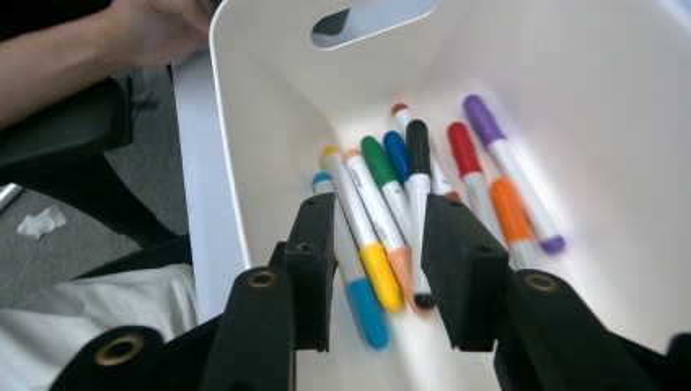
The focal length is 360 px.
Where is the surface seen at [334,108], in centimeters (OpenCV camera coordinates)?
(-0.8, -6.9, 28.0)

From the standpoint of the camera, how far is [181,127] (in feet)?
1.110

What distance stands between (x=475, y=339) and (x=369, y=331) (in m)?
0.160

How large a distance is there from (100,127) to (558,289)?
369mm

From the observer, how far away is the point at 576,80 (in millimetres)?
201

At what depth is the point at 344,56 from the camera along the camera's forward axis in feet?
0.783

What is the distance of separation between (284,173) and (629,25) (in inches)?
7.23

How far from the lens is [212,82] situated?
35.2 cm

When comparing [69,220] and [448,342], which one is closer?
[448,342]

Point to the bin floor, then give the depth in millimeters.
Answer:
(602, 188), 212 millimeters

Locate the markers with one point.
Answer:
[408, 196]

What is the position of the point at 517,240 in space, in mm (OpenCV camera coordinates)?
(113, 29, 231)

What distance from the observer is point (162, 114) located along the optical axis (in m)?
1.246

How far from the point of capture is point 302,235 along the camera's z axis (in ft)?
0.267

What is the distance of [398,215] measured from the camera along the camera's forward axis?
252mm

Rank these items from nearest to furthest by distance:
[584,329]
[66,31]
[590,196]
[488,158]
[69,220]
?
[584,329] → [590,196] → [488,158] → [66,31] → [69,220]

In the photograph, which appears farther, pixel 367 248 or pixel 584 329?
pixel 367 248

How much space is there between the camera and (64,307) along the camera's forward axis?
1.200 feet

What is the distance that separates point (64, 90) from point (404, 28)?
0.301 metres
